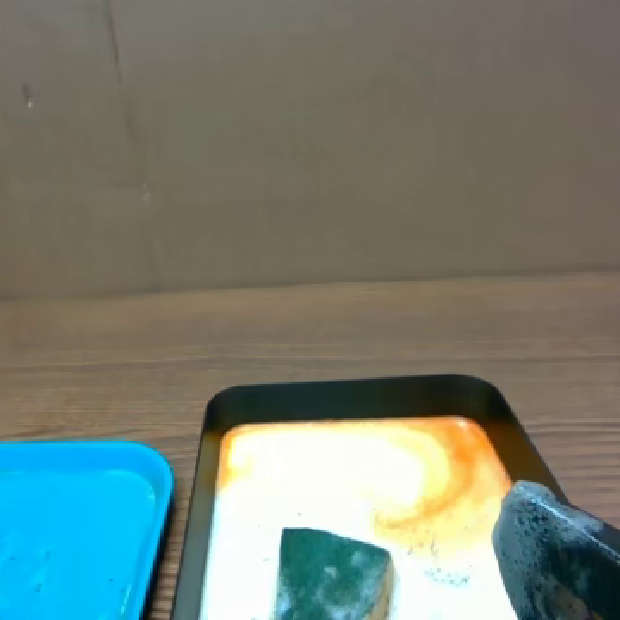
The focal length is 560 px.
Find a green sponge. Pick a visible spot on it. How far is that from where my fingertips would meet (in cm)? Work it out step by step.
Where the fingertips would meet: at (229, 513), depth ≈ 9.5 cm
Green sponge: at (333, 569), depth ≈ 25.7 cm
Ahead = object depth - fingertip depth = 25.7 - 9.5 = 16.2 cm
Right of the fingertips ≈ 4.7 cm
Down from the fingertips ≈ 8.6 cm
Straight-line distance = √(ahead² + right² + down²) = √(16.2² + 4.7² + 8.6²) = 18.9 cm
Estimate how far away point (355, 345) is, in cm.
49.9
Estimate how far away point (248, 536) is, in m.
0.305
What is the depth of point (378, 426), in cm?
37.4
